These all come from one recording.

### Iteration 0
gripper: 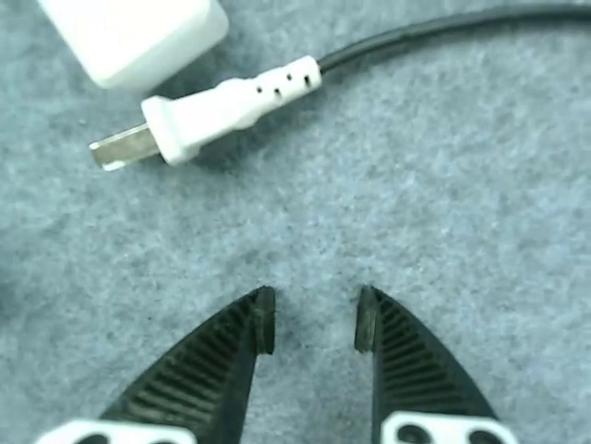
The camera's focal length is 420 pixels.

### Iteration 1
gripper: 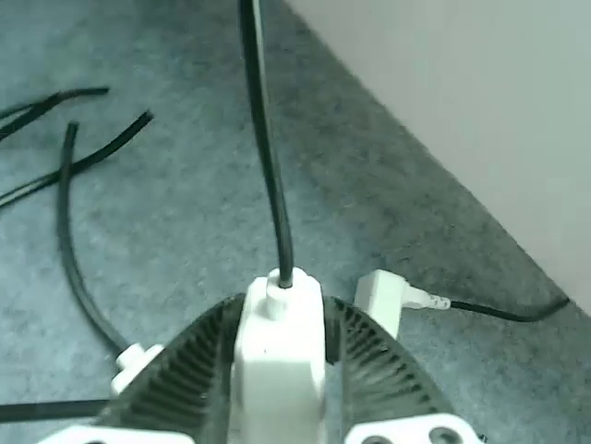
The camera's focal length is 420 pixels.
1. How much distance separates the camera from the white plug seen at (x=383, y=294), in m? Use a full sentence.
Measured from the camera, the white plug seen at (x=383, y=294) is 0.250 m away.
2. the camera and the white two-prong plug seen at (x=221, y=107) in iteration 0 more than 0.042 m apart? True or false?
True.
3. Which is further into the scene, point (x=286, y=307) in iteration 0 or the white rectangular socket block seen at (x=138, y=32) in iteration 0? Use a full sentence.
Ranking point (x=286, y=307) in iteration 0 and the white rectangular socket block seen at (x=138, y=32) in iteration 0 by depth, the farther comes out as point (x=286, y=307) in iteration 0.
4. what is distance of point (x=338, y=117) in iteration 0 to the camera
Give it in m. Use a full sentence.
In camera coordinates, point (x=338, y=117) in iteration 0 has a depth of 0.106 m.
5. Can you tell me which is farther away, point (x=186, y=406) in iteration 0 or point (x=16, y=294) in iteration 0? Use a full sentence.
Between point (x=16, y=294) in iteration 0 and point (x=186, y=406) in iteration 0, the one that lies farther from the camera is point (x=16, y=294) in iteration 0.
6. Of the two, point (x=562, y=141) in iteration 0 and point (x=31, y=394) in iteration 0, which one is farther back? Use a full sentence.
Of point (x=562, y=141) in iteration 0 and point (x=31, y=394) in iteration 0, the camera is farther from point (x=31, y=394) in iteration 0.
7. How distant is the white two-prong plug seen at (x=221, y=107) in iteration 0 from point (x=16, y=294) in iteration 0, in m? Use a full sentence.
In the real scene, point (x=16, y=294) in iteration 0 and the white two-prong plug seen at (x=221, y=107) in iteration 0 are separated by 0.087 m, point to point.
